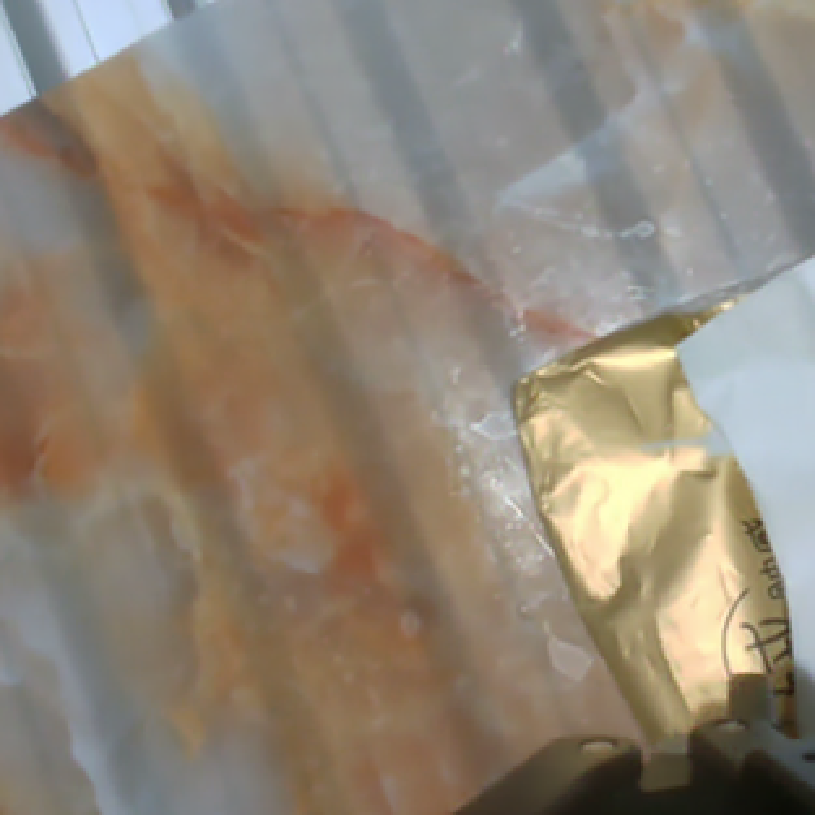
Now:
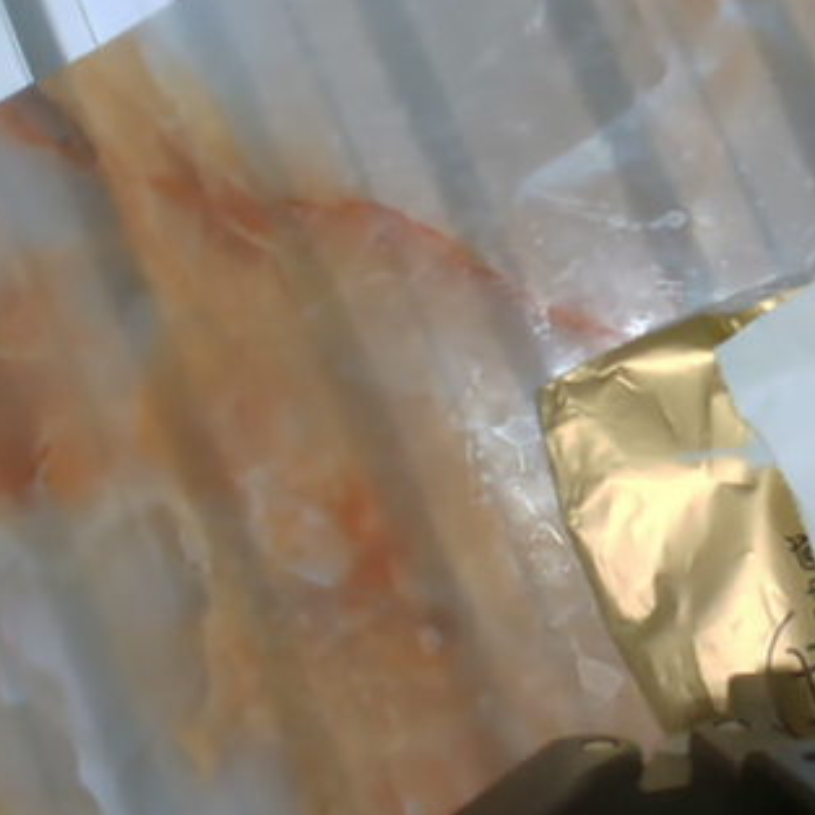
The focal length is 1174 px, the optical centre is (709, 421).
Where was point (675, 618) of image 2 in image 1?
[638, 596]
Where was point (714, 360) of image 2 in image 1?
[676, 357]
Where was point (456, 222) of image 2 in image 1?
[437, 231]
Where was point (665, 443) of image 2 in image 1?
[630, 434]
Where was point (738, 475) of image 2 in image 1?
[698, 463]
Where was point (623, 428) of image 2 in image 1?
[591, 419]
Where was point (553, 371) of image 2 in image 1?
[527, 368]
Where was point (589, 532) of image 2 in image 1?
[560, 517]
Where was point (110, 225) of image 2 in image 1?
[109, 231]
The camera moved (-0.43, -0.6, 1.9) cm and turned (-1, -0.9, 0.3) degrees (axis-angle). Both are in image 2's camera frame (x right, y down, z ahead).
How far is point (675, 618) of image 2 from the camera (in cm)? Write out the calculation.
Match in image 1: (638, 596)
Lens distortion: small
With the camera's turn undone = (638, 596) rotated by (1, 0.9, -0.3) degrees = (658, 575)
Parallax in y = 575 − 618 = -43 px
Pixels from centre = 575 − 421 = 154 px
Depth = (focal length × move down − pixels from centre × move ahead) / parallax = (1174 × (-0.6) − 154 × 1.9) / (-43) = (-704.4 − 292.6) / (-43) = -997 / (-43) = 23.2 cm
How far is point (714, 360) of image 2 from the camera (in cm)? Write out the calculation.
Match in image 1: (676, 357)
Lens distortion: small
With the camera's turn undone = (676, 357) rotated by (1, 0.9, -0.3) degrees = (694, 337)
Parallax in y = 337 − 360 = -23 px
Pixels from centre = 337 − 421 = -84 px
Depth = (focal length × move down − pixels from centre × move ahead) / parallax = (1174 × (-0.6) − (-84) × 1.9) / (-23) = (-704.4 − (-159.6)) / (-23) = -544.8 / (-23) = 23.7 cm
